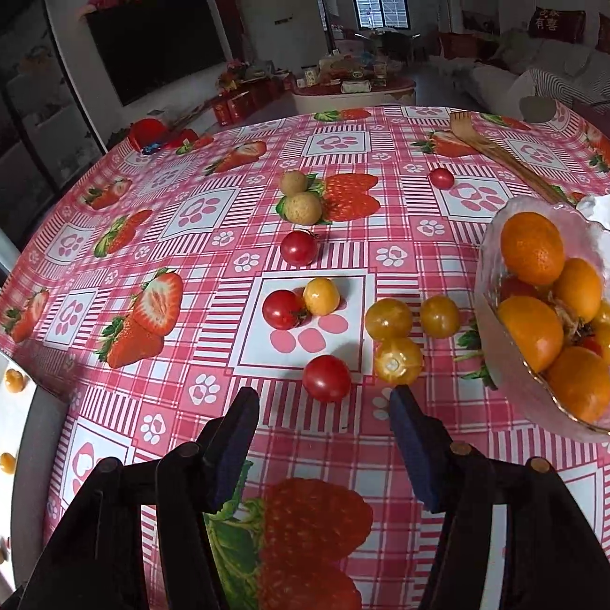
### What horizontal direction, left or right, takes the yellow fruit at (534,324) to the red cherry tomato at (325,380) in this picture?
Left.

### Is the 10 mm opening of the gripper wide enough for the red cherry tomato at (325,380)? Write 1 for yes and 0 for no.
0

